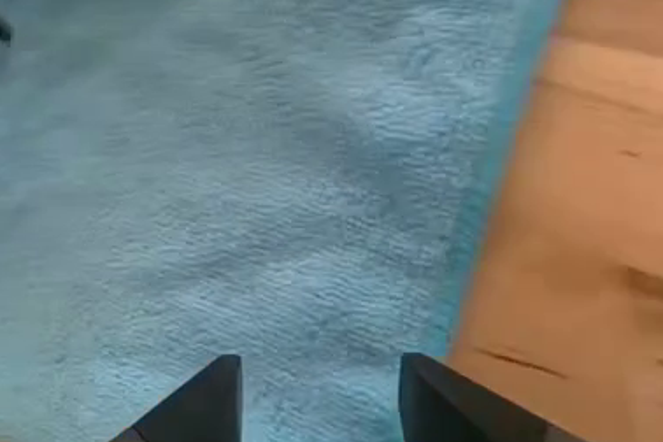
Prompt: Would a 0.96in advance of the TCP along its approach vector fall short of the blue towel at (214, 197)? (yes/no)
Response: yes

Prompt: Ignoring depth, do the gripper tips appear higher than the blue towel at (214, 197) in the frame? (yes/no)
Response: no

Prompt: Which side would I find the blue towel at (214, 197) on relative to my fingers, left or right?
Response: left

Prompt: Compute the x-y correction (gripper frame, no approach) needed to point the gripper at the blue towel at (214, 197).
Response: 1.0in to the left, then 0.9in up

